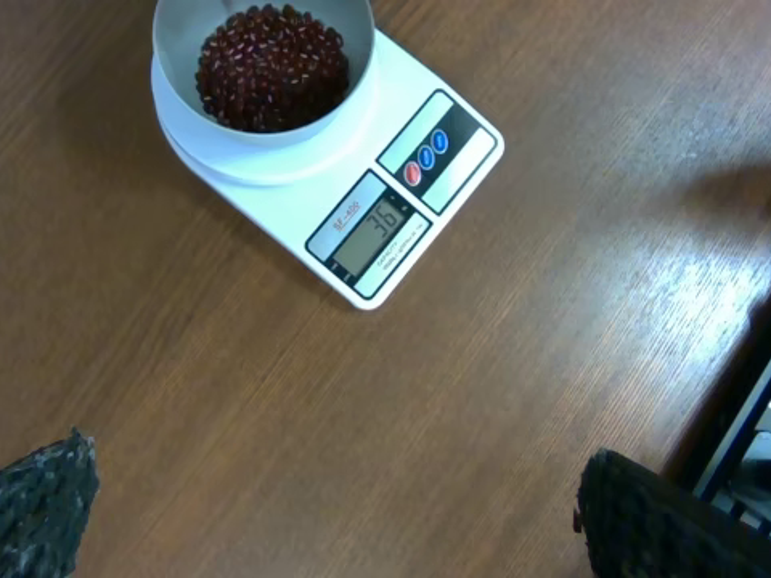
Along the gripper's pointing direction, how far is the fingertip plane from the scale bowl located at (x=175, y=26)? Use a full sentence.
The forward offset of the scale bowl located at (x=175, y=26) from the gripper's fingertips along the approach axis is 10 in.
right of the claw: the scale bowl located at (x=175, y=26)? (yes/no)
no
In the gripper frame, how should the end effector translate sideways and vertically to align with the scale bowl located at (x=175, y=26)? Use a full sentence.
To center the scale bowl located at (x=175, y=26) on the tool axis, the gripper moves 4 in to the left and 3 in up.
